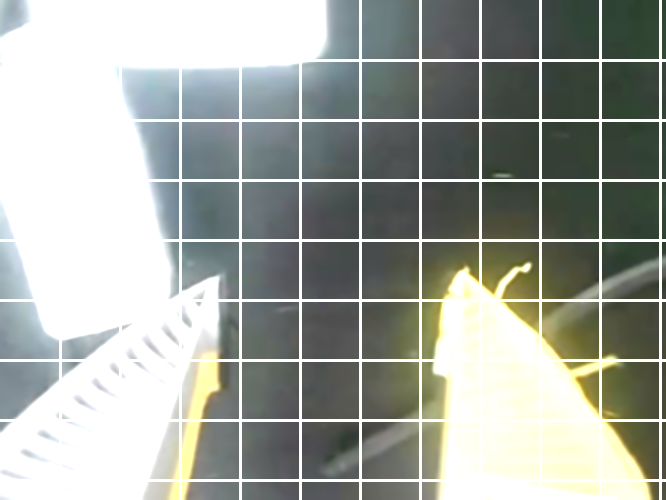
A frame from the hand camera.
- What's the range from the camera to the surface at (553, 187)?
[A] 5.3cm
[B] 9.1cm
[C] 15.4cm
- [C] 15.4cm
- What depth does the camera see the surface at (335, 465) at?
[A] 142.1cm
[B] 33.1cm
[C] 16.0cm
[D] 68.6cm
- [C] 16.0cm
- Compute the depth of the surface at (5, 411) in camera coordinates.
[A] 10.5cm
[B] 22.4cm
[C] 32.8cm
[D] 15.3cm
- [D] 15.3cm
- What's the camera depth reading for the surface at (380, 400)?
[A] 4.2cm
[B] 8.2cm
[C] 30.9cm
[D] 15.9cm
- [D] 15.9cm
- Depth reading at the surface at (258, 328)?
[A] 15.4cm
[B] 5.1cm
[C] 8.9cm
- [A] 15.4cm
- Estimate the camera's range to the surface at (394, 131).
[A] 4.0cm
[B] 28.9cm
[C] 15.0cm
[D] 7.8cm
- [C] 15.0cm
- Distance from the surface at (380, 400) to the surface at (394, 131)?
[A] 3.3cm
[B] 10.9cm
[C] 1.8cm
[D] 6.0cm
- [D] 6.0cm
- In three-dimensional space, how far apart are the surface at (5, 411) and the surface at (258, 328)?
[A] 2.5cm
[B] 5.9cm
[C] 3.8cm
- [B] 5.9cm
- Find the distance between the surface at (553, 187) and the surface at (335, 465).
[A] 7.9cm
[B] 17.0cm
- [A] 7.9cm
